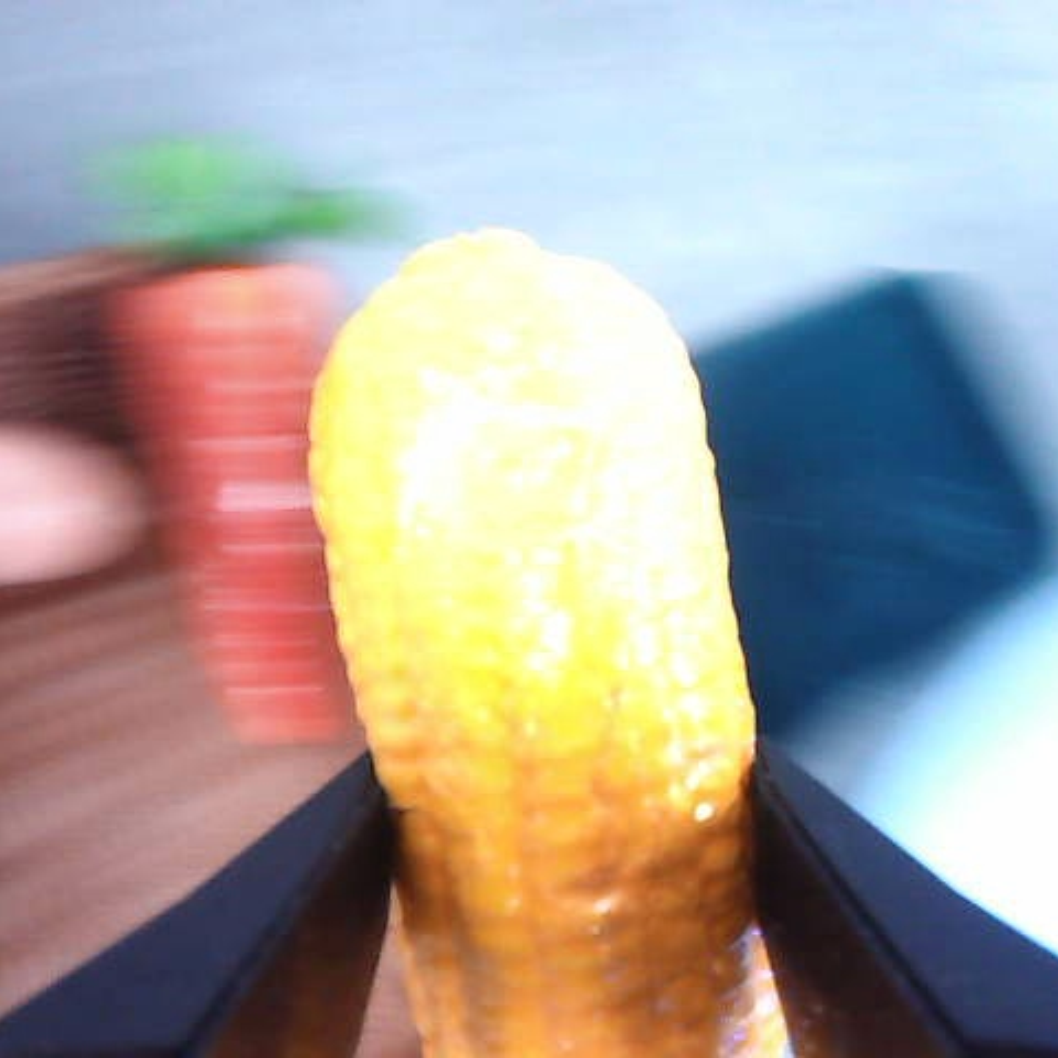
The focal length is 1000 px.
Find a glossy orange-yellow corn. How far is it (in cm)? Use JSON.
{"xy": [516, 494], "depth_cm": 9.3}
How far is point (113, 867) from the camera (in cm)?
28.6
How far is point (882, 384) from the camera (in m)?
0.441
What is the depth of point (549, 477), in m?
0.093
